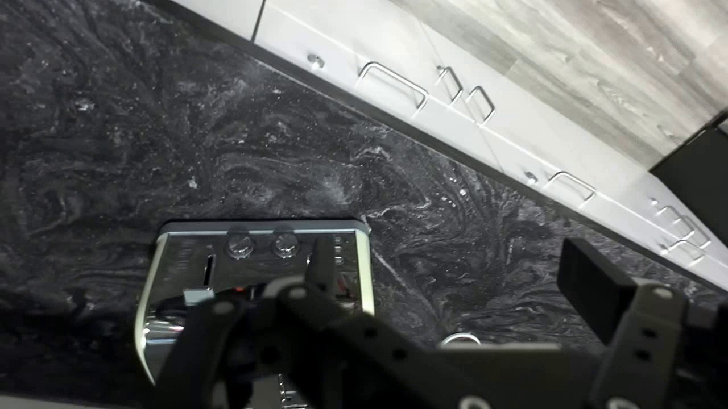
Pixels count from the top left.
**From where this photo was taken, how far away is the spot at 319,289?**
123 millimetres

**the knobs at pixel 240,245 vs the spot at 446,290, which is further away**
the spot at 446,290

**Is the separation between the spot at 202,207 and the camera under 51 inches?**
yes

